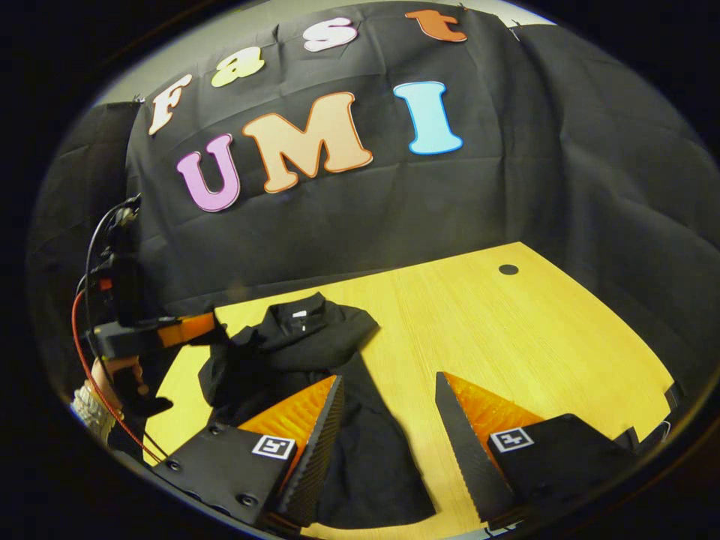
Along the viewing direction, how far away is point (367, 412)? Answer: 29.2 centimeters
Along the viewing direction, how far away is point (490, 389)? Answer: 28.4 centimeters
Along the viewing direction, how far away is the table seen at (519, 330)? Answer: 37.8 centimeters
Along the viewing direction, how far away is the garment seen at (301, 337)? Answer: 42.2 centimeters
Along the viewing direction, how far away is point (316, 360)? Answer: 37.8 centimeters
Along the viewing direction, how far away is point (418, 156)? Answer: 64.0 centimeters
